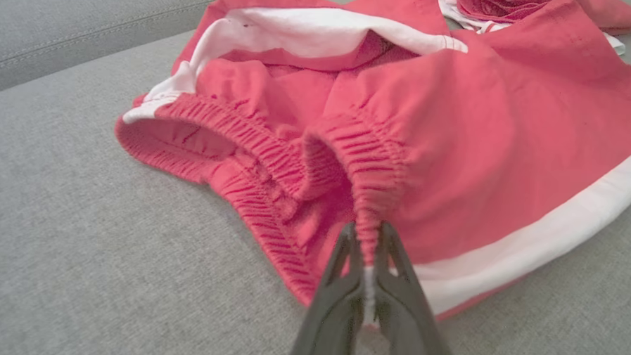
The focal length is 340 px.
From the lens, the spot at pixel (x=614, y=86) is about 9.0 in away.
From the lens, the spot at pixel (x=153, y=314) is about 5.5 in away.
Of the spot at pixel (x=567, y=69) and the spot at pixel (x=52, y=207), the more remote from the camera is the spot at pixel (x=567, y=69).
From where the picture was taken, the spot at pixel (x=496, y=279) is about 5.1 in away.
In this image, the depth of the spot at pixel (x=214, y=351) is roughly 5.1 in.
Relative to the camera, the spot at pixel (x=16, y=206) sits at a depth of 7.3 in.
